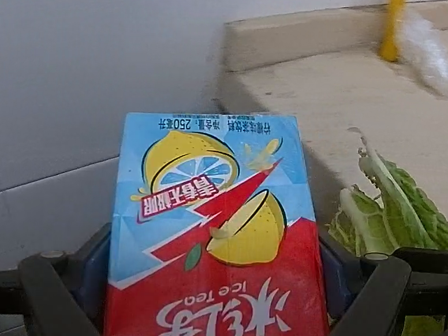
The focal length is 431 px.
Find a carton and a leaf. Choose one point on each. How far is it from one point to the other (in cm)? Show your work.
Carton: pixel (210, 224), depth ~ 12.8 cm
Leaf: pixel (400, 206), depth ~ 16.6 cm
Gap across the image ~ 8.0 cm
Depth gap = 16.6 - 12.8 = 3.8 cm
Distance = sqrt(gap across the image**2 + depth gap**2) = sqrt(8.0**2 + 3.8**2) = 8.9 cm
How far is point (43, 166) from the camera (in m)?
0.34
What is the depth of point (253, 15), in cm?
35.7
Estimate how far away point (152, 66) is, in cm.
33.5
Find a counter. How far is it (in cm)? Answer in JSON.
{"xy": [412, 114], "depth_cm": 35.5}
